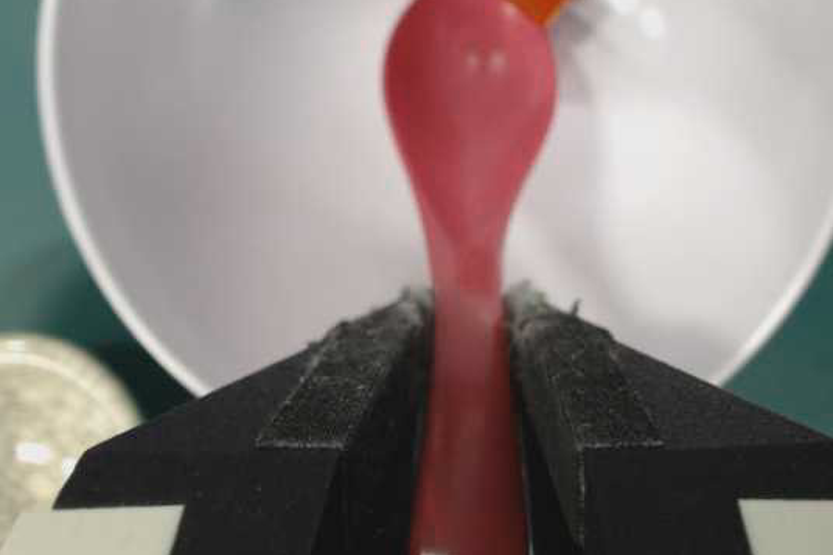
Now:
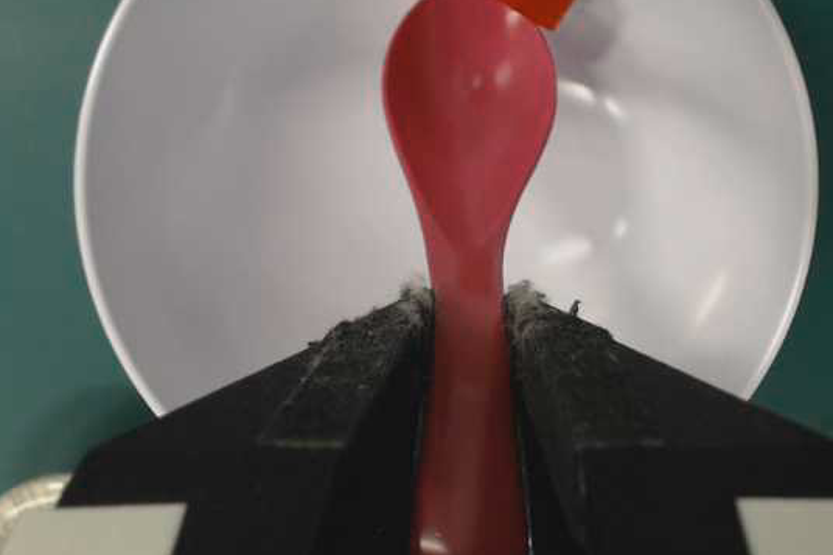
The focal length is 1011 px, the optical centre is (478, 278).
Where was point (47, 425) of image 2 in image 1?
[16, 275]
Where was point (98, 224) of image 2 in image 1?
[67, 89]
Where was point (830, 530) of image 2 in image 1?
on the gripper
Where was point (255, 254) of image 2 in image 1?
[241, 128]
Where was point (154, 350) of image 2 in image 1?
[123, 231]
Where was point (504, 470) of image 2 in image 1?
moved
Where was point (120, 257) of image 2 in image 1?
[90, 126]
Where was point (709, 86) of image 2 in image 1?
[758, 0]
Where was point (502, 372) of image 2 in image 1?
moved
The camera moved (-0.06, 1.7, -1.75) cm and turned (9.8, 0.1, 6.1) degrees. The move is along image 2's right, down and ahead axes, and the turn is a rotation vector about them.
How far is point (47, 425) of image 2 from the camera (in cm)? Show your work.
In image 1: (16, 275)
Lens distortion: small
Without the rotation = (16, 275) rotated by (-9.8, -0.1, -6.1) degrees = (17, 500)
Shift in y = 500 - 425 = 75 px
Pixels from centre = 500 - 278 = 222 px
Depth = (focal length * move down - pixels from centre * move ahead) / shift = (1011 * 1.7 - 222 * (-1.75)) / 75 = (1718.7 - (-388.5)) / 75 = 2107.2 / 75 = 28.1 cm
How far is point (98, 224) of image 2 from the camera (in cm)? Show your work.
In image 1: (67, 89)
Lens distortion: small
Without the rotation = (67, 89) rotated by (-9.8, -0.1, -6.1) degrees = (62, 308)
Shift in y = 308 - 224 = 84 px
Pixels from centre = 308 - 278 = 30 px
Depth = (focal length * move down - pixels from centre * move ahead) / shift = (1011 * 1.7 - 30 * (-1.75)) / 84 = (1718.7 - (-52.5)) / 84 = 1771.2 / 84 = 21.1 cm
